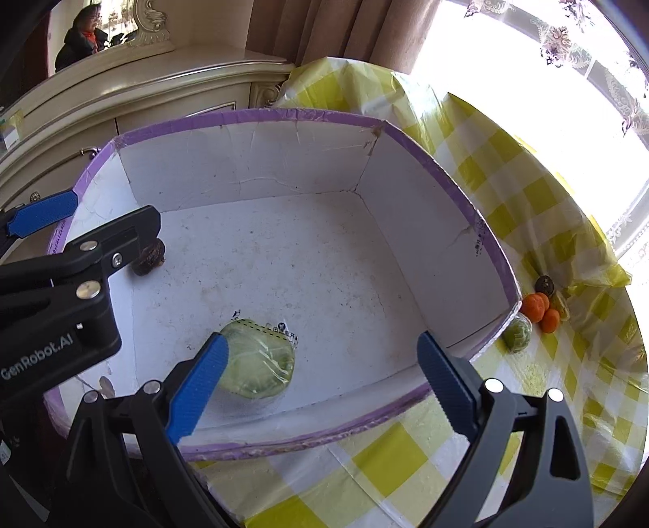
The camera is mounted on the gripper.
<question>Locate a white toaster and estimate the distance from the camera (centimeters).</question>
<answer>I don't see any white toaster in this image.</answer>
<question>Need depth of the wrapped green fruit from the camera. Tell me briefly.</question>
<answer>Seen from the camera, the wrapped green fruit lies at a depth of 15.9 cm.</answer>
